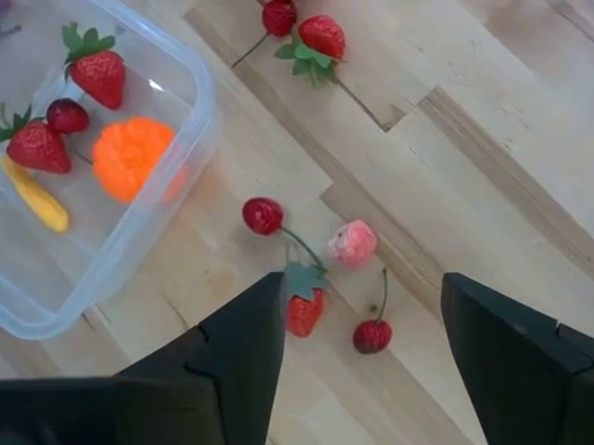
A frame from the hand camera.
Is the strawberry at pixel (96, 67) to the right or left of the gripper in the image? Answer: left
Please determine whether the tupperware is within 50cm of the gripper's fingertips in straight-line distance. Answer yes or no. Answer: yes
would the gripper's fingertips end up short of the strawberry at pixel (96, 67) after going 30cm forward? Answer yes or no. Answer: no
To get the strawberry at pixel (96, 67) to the tupperware, which way does it have to go in the frame: down or up? Answer: down
